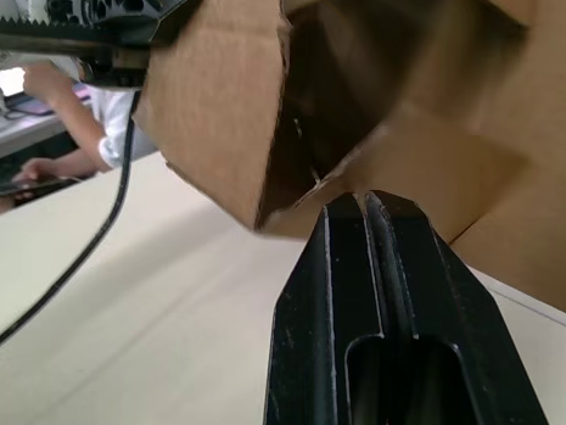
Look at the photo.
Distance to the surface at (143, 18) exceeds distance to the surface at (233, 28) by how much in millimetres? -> 30 millimetres
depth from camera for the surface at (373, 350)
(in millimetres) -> 61 millimetres
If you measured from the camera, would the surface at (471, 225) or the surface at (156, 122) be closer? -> the surface at (471, 225)
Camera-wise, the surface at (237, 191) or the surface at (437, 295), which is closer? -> the surface at (437, 295)
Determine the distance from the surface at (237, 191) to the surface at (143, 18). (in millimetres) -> 70 millimetres
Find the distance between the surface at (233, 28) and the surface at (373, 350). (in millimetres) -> 91 millimetres
